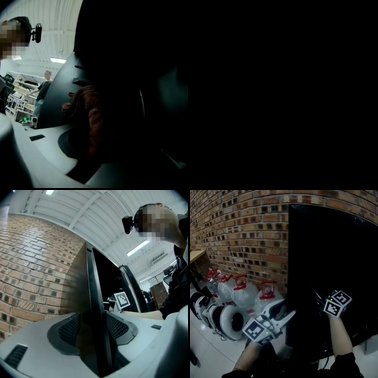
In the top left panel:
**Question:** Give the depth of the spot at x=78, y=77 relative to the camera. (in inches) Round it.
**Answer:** 6 in

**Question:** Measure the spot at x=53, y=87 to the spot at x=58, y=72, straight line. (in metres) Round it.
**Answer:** 0.05 m

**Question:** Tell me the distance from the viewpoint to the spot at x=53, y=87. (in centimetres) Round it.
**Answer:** 12 cm

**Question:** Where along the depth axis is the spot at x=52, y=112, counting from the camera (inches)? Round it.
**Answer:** 4 in

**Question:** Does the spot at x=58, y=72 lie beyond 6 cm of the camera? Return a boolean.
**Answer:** true

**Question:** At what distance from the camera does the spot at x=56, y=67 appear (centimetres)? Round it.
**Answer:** 236 cm

